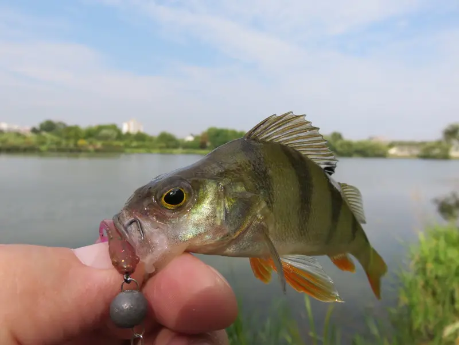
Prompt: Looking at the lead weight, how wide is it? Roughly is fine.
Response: 1 centimeter.

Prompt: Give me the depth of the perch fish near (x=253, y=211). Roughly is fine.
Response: 12 centimeters.

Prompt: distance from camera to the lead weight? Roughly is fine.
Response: 12 centimeters.

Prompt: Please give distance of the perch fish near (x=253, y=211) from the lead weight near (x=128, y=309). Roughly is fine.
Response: 4 centimeters.

